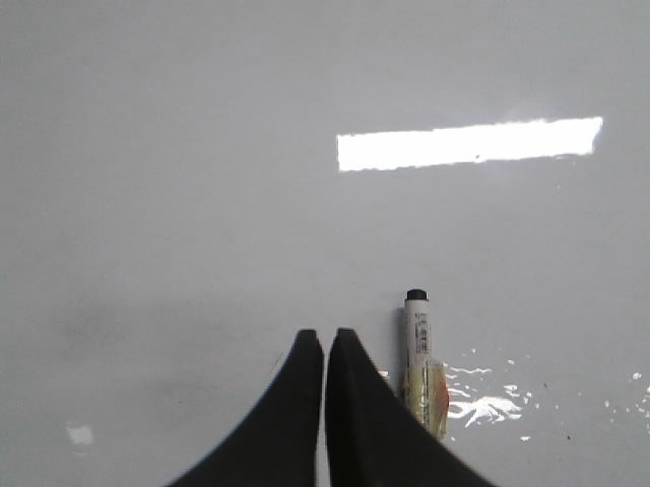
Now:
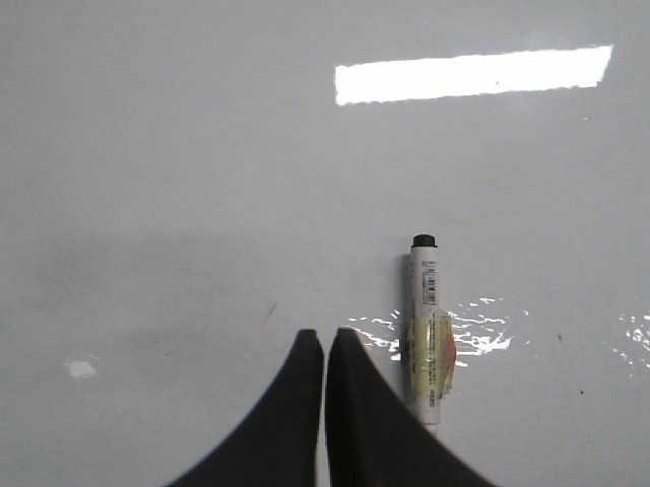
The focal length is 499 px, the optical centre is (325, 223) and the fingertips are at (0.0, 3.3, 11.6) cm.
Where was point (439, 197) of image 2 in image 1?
[431, 256]
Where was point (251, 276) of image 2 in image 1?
[258, 328]
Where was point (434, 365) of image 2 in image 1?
[428, 410]
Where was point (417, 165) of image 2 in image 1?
[412, 227]
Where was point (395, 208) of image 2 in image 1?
[391, 266]
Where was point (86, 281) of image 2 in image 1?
[108, 333]
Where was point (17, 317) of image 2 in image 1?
[42, 367]
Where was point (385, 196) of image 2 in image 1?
[382, 255]
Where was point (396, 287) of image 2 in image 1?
[392, 338]
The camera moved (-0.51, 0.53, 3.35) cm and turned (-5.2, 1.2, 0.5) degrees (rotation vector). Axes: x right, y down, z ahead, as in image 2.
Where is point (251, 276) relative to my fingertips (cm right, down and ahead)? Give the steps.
Match in image 1: (258, 328)
Lens distortion: small
Without the rotation = (258, 328) rotated by (5.2, -1.2, -0.5) degrees = (249, 282)
Disparity in y = 282 - 276 = 6 px, too small to triangulate
Depth by eye ≈ 31.5 cm
Right of the camera = (x - centre x) * depth / focal length = (251 - 325) * 31.5 / 499 = -4.7 cm
Down from the camera = (y - centre y) * depth / focal length = (276 - 223) * 31.5 / 499 = 3.3 cm
From the fingertips = (right, down, depth) - fingertips = (-4.7, 3.3, 31.5) - (0.0, 3.3, 11.6) = (-4.7, 0.0, 19.9) cm
Is that point where the fingertips would close? no
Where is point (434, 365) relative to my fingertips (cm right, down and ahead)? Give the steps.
Match in image 1: (428, 410)
Lens distortion: small, but the shift is too small to rely on once the turn is undone
Depth by eye ≈ 28.6 cm
Right of the camera = (x - centre x) * depth / focal length = (434 - 325) * 28.6 / 499 = 6.2 cm
Down from the camera = (y - centre y) * depth / focal length = (365 - 223) * 28.6 / 499 = 8.1 cm
From the fingertips = (right, down, depth) - fingertips = (6.2, 8.1, 28.6) - (0.0, 3.3, 11.6) = (6.2, 4.8, 17.0) cm
Is that point where the fingertips would close? no
